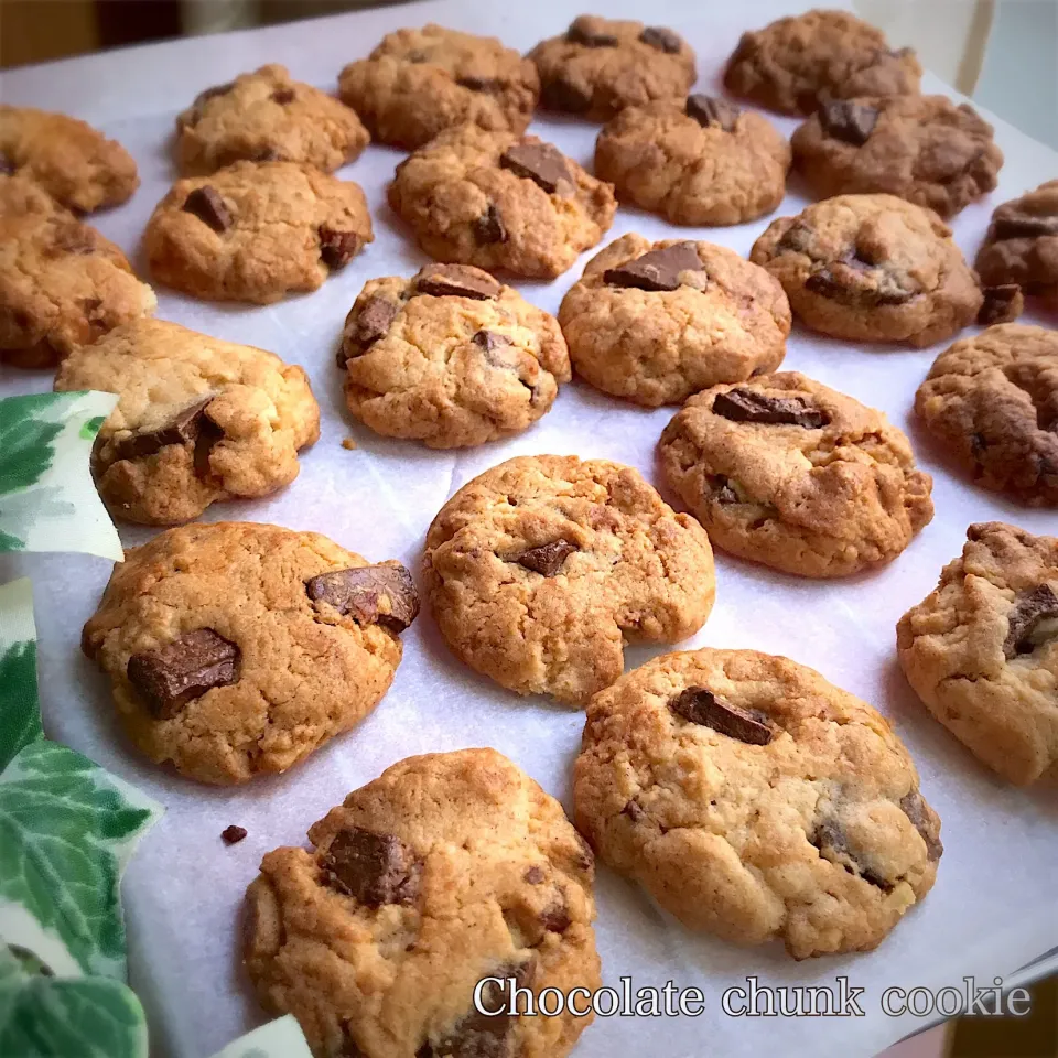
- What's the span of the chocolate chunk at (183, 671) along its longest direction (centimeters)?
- 1.8 cm
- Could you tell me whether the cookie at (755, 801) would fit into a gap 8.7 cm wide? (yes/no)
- yes
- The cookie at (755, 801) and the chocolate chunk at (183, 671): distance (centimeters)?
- 9.3 cm
